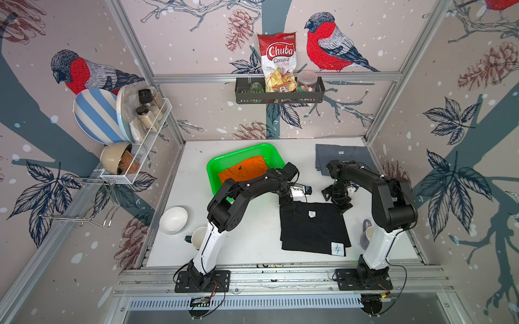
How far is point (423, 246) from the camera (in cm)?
86.4
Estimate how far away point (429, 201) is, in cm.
82.4
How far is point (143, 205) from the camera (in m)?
0.907
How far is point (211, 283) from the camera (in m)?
0.738
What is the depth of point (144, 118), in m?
0.770
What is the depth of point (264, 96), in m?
0.892
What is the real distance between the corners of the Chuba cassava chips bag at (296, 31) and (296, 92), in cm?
24.6
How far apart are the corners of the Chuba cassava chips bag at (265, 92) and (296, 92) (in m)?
0.146
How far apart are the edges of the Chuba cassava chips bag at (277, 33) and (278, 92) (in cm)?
23.1
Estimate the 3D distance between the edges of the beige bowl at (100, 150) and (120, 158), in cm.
6.8
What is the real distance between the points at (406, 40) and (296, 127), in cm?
65.1
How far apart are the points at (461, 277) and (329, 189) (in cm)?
58.2
